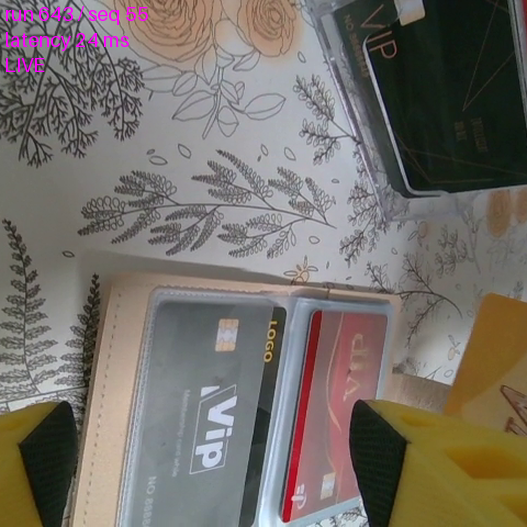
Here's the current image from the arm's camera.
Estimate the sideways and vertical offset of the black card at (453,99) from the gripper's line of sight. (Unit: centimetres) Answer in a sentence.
Lining up the fingers on the black card at (453,99) means moving them 9.1 cm right and 5.8 cm up.

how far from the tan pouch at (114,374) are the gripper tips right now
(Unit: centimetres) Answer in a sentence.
The tan pouch at (114,374) sits 4.5 cm from the gripper's fingertips.

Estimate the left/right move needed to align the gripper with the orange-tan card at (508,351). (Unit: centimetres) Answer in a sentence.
The side-to-side move that centers the gripper on the orange-tan card at (508,351) is 12.4 cm right.

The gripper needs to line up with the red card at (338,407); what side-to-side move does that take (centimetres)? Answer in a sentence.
Measured left/right from the fingertips, the red card at (338,407) sits 5.5 cm right.

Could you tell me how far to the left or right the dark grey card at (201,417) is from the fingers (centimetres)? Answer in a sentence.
Laterally, the dark grey card at (201,417) lies away from the gripper tips by 0.3 cm left.

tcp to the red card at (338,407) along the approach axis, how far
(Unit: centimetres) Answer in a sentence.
The approach depth from the fingertips to the red card at (338,407) is about 6.8 cm.

